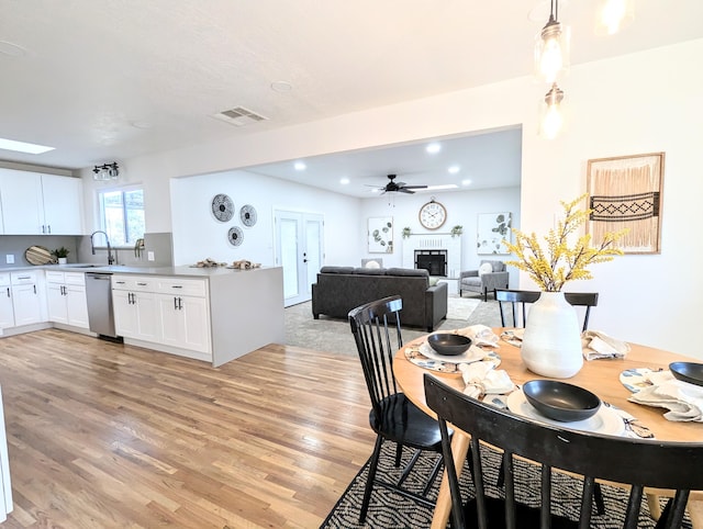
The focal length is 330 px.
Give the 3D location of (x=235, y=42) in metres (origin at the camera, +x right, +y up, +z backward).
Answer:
(-0.71, 1.36, -2.00)

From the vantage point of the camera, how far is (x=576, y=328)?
3.83 ft

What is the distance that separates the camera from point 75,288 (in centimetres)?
436

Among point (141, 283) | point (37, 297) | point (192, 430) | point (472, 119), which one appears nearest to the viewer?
point (192, 430)

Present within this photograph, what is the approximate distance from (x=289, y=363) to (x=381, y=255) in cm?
628

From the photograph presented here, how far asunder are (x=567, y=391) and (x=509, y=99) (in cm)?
233

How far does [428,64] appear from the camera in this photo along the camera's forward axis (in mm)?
2277

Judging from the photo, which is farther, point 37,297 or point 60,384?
point 37,297

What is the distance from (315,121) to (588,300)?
9.16ft

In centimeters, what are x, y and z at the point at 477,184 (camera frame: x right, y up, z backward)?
(285, 181, -741)

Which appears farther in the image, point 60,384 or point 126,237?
point 126,237

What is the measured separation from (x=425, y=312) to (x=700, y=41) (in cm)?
350

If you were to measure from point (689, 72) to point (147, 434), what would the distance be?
4200mm

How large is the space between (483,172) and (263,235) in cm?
429

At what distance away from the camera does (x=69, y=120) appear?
10.5ft

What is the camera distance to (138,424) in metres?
2.28

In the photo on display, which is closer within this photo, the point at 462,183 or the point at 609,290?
the point at 609,290

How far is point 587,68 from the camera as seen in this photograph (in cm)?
230

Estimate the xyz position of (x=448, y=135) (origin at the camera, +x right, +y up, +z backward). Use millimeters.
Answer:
(826, 1097, -2777)

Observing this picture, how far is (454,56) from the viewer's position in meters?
2.19

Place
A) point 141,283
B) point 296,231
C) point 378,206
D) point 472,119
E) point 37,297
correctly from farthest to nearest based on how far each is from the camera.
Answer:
point 378,206 → point 296,231 → point 37,297 → point 141,283 → point 472,119

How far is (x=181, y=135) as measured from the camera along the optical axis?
3.73m

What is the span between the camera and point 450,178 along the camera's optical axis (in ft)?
21.8
